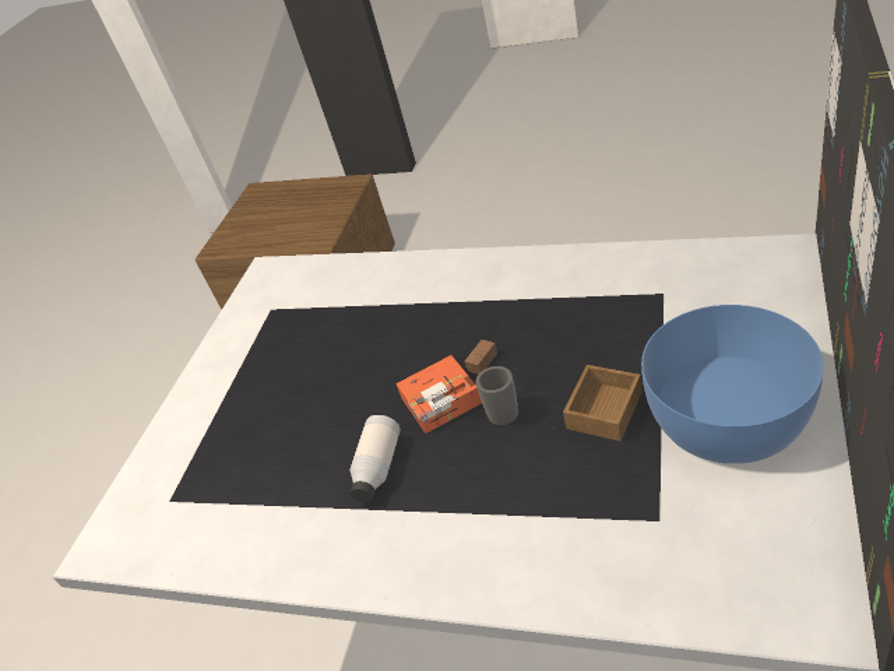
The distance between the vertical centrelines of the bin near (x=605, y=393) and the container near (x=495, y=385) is 5.6 inches.
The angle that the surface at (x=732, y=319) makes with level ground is 87°.
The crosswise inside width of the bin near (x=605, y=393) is 2.6 inches.
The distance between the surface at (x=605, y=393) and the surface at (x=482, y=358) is 7.6 inches.
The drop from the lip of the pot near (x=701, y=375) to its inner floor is 3.3 inches.
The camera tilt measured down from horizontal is 40°.
